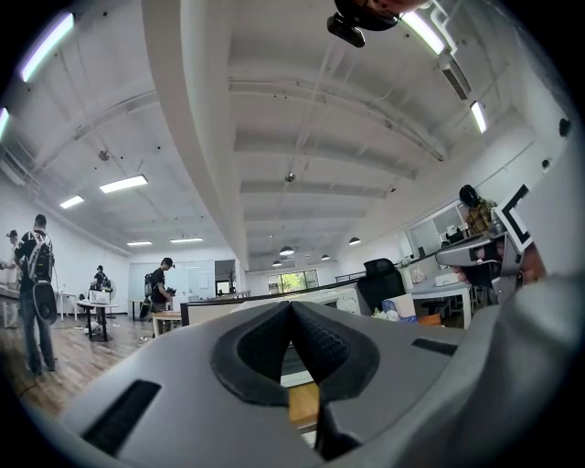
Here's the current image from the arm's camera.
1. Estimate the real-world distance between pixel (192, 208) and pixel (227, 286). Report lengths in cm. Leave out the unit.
284.1
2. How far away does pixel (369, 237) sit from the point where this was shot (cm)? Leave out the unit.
537.2
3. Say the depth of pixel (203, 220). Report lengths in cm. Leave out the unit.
422.9
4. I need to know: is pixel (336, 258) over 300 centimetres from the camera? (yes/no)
Yes.
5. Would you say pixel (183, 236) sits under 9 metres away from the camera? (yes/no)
Yes.
